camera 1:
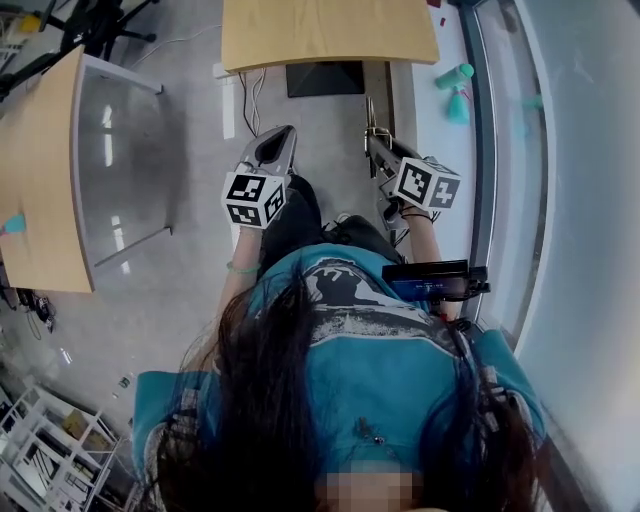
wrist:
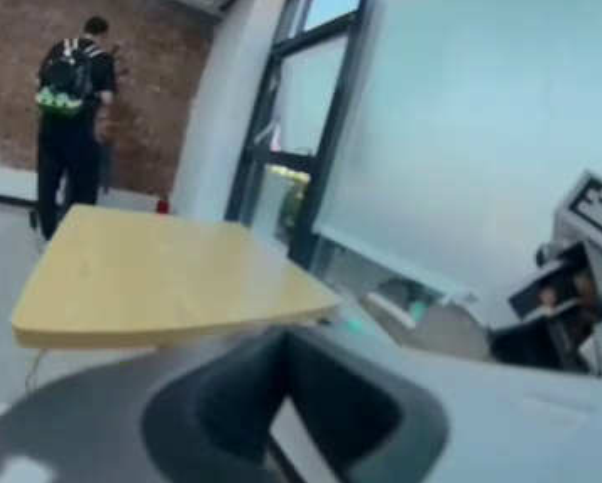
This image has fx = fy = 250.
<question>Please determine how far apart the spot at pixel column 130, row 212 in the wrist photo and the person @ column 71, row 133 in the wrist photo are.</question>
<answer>Roughly 126.2 cm.</answer>
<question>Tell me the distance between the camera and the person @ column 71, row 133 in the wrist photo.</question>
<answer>Roughly 124.9 cm.</answer>
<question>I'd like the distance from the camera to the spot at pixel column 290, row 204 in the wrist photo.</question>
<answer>Roughly 170.0 cm.</answer>
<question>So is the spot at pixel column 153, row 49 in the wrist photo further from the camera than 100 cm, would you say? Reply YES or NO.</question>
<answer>YES.</answer>
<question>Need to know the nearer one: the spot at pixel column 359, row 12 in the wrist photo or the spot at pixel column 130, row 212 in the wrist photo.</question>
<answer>The spot at pixel column 130, row 212 in the wrist photo.</answer>
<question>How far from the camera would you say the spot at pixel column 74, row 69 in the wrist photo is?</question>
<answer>Roughly 96.2 cm.</answer>
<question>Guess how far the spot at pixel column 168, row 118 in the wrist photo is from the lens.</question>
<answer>Roughly 237.4 cm.</answer>
